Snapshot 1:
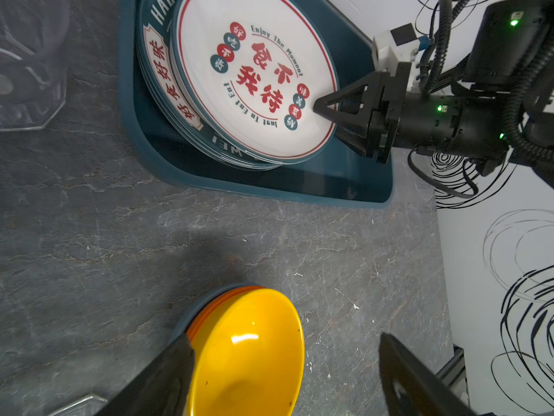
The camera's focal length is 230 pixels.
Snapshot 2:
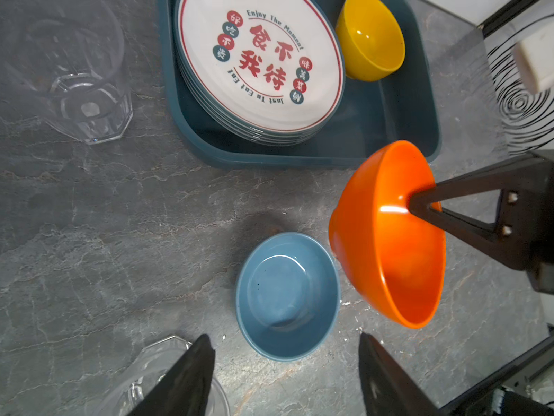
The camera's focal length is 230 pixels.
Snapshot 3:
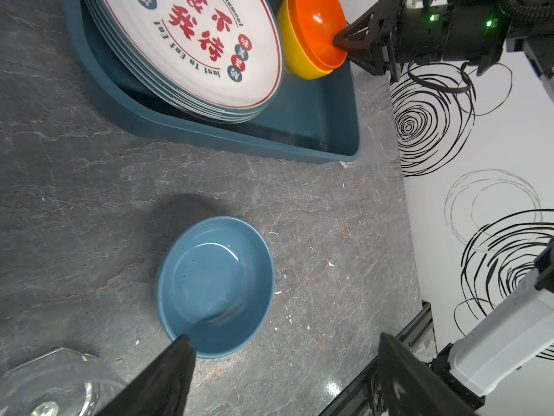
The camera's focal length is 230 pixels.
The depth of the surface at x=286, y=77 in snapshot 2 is 28.7 centimetres.
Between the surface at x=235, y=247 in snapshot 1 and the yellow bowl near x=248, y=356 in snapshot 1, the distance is 10.1 centimetres.
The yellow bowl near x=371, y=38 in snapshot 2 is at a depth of 35.6 centimetres.
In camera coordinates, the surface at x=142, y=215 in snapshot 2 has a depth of 23.3 centimetres.
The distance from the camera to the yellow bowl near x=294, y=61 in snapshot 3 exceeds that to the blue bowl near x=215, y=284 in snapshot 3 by 7.6 centimetres.
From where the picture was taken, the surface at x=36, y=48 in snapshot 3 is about 18.8 centimetres away.
